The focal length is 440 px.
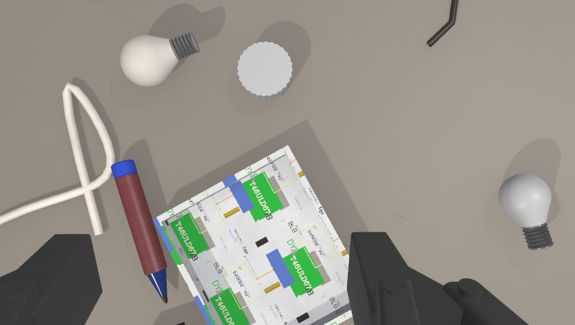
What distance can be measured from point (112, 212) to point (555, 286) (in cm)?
34.2

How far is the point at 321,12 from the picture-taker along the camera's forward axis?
342mm

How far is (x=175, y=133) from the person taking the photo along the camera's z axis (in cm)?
34.0

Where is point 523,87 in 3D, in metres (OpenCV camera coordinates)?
(0.181, -0.058, 0.336)

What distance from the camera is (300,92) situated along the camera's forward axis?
33.9cm

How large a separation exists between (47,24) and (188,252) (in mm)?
213

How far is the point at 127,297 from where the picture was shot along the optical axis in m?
0.335

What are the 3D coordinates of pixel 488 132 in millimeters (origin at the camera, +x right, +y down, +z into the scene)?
(154, -23, 335)

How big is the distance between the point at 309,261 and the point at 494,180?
15.4 centimetres

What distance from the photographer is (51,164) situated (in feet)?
1.119

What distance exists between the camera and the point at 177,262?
0.317 m

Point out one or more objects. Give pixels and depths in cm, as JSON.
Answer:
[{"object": "bulb", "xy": [154, 57], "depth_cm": 30.9}, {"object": "tray", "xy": [260, 249], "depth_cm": 33.2}, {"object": "cap", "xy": [265, 70], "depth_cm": 32.1}, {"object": "marker", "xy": [141, 225], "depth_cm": 32.1}]

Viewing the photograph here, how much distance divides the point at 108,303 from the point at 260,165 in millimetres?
160

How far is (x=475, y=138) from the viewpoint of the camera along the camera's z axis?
335mm

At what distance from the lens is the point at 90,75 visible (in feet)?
1.127
